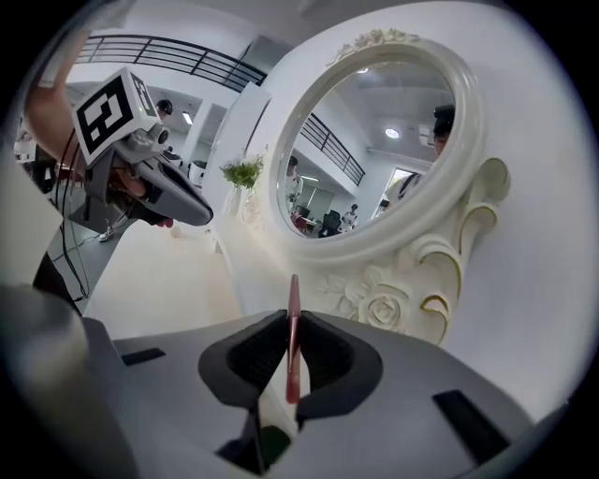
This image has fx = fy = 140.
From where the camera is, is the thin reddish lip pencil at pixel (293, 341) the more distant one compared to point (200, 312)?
Nope
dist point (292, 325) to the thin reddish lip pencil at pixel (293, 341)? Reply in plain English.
I get 0.014 m.
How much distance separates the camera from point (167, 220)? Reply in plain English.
I'd estimate 0.144 m.
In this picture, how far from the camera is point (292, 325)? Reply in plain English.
I'd say 0.102 m.
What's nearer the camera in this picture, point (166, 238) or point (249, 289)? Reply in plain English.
I'd say point (249, 289).
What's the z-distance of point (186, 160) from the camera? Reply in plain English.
Its depth is about 2.103 m.
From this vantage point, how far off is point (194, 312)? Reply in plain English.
The depth is 0.224 m.
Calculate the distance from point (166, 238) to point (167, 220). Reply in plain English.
It's about 0.348 m.
